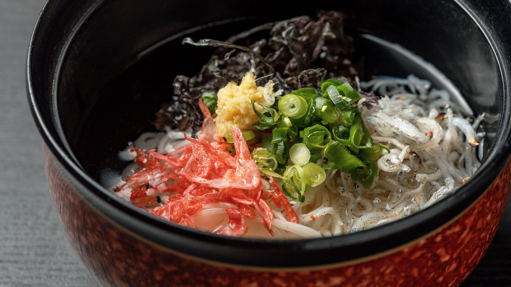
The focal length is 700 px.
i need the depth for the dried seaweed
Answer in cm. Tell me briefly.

23.6 centimeters.

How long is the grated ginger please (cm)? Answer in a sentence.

It comes to about 1.9 centimeters.

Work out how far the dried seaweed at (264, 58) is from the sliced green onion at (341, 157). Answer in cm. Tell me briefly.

roughly 6.5 centimeters

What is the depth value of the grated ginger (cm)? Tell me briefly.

About 18.8 centimeters.

